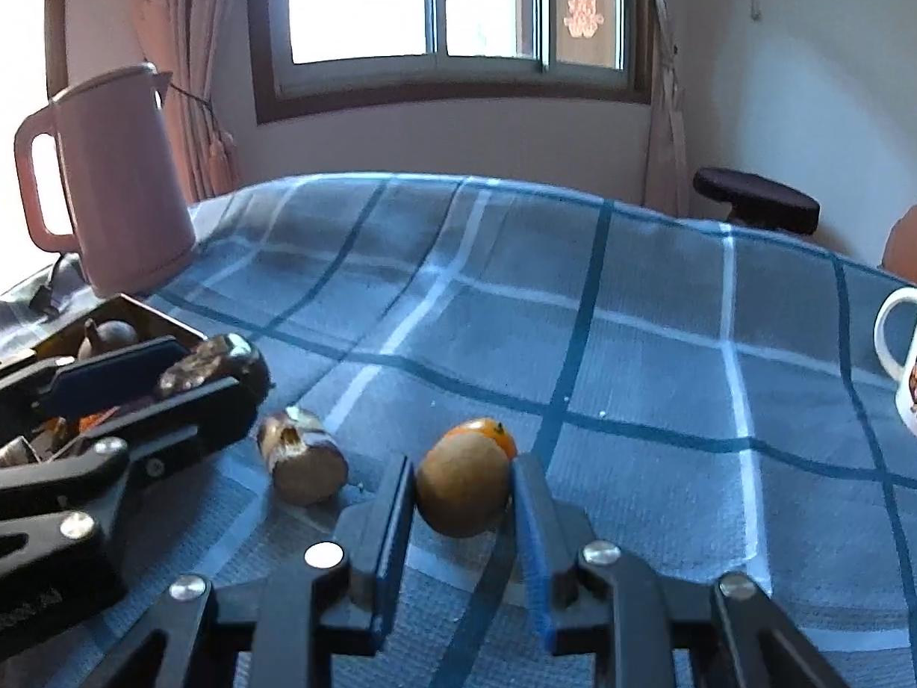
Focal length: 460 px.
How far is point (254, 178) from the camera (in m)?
1.061
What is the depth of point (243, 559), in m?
0.156
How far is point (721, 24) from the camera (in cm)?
161.4
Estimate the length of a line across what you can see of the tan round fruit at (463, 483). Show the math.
Physical span ≈ 2.8 cm
Endpoints: (463, 433), (463, 537)
Apparent span = 537 - 433 = 104 px
